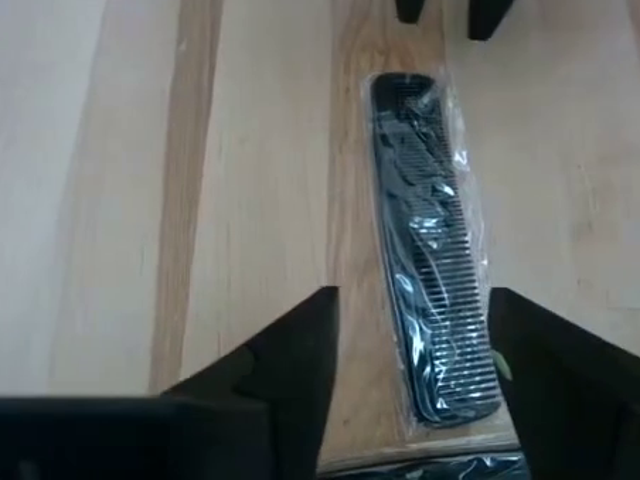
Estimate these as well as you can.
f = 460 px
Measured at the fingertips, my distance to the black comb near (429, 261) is 50 millimeters.
